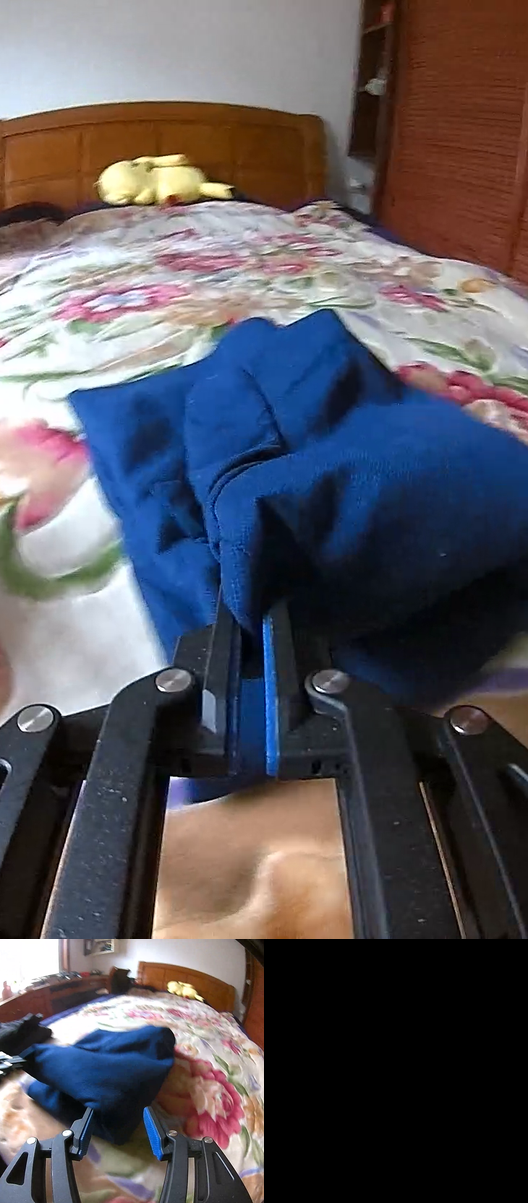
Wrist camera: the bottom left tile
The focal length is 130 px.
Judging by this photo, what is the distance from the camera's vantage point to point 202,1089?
0.241 m

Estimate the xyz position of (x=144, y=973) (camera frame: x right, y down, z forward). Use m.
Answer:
(0.191, -1.193, 1.198)

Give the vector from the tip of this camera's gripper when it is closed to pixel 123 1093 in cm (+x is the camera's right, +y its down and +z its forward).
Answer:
(0.3, -1.9, 0.5)

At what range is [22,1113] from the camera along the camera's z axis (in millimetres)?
134

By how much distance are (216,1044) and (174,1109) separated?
36.9 centimetres

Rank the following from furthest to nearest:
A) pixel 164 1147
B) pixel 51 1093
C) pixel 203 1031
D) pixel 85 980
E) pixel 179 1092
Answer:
1. pixel 85 980
2. pixel 203 1031
3. pixel 179 1092
4. pixel 51 1093
5. pixel 164 1147

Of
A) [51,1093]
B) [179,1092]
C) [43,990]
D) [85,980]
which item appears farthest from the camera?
[85,980]

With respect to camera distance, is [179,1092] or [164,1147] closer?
[164,1147]

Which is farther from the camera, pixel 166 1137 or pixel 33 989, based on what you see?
pixel 33 989

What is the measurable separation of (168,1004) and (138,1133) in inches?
38.01

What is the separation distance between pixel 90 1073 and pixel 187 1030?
452mm

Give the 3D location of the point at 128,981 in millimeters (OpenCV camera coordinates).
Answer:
(-8, -1059, 1220)

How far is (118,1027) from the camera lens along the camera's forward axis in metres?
0.380

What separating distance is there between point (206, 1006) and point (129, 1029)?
1.083m

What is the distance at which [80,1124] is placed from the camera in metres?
0.079

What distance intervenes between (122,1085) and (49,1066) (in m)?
0.104

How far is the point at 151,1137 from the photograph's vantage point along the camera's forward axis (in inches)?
3.29

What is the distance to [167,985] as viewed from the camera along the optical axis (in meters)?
1.194

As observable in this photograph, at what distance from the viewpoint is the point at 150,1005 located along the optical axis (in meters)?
0.691

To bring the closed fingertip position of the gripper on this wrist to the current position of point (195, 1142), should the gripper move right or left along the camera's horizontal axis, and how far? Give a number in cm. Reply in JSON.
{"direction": "right", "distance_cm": 5.7}

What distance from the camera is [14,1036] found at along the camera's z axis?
26.3 centimetres

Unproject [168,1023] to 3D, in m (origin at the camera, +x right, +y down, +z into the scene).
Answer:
(0.150, -0.192, 0.475)

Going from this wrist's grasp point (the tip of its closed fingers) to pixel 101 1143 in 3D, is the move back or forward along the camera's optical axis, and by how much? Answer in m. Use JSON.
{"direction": "forward", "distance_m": 0.033}

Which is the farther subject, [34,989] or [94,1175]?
[34,989]

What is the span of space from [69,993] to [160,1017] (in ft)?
3.525

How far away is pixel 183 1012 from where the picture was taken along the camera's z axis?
731 millimetres

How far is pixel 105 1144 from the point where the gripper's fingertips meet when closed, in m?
0.078
